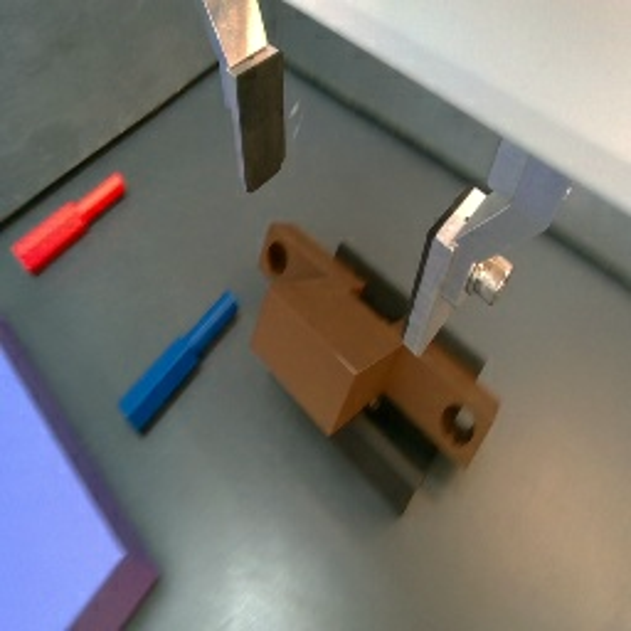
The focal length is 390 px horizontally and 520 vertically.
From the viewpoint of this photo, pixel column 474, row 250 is 10 centimeters away.
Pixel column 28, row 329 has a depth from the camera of 31 centimeters.
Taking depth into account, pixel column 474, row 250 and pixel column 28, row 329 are 35 centimeters apart.
